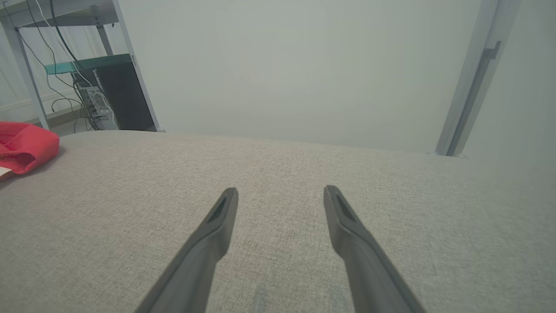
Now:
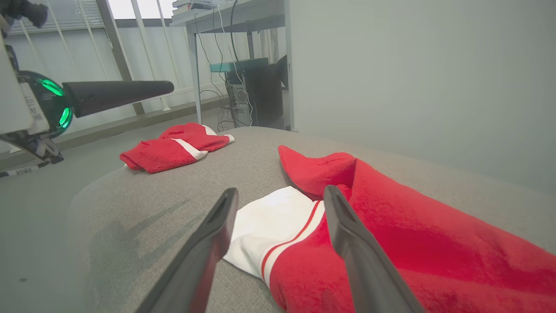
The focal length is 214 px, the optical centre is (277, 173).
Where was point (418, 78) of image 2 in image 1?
[255, 61]
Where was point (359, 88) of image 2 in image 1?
[208, 77]
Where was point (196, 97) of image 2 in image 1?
[37, 109]
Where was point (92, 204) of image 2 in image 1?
out of view
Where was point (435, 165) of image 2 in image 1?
[256, 140]
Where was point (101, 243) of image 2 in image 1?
out of view
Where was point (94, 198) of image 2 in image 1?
out of view
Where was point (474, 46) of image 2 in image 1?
[290, 27]
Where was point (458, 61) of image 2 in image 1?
[281, 43]
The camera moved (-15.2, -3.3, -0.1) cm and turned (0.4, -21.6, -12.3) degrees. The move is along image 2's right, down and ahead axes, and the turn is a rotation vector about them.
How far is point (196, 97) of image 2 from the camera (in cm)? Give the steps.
Same point in image 1: (37, 109)
Lens distortion: too large to triangulate
Depth ≈ 161.9 cm
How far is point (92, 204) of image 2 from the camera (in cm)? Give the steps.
Same point in image 1: out of view, so can't triangulate
Depth ≈ 35.6 cm
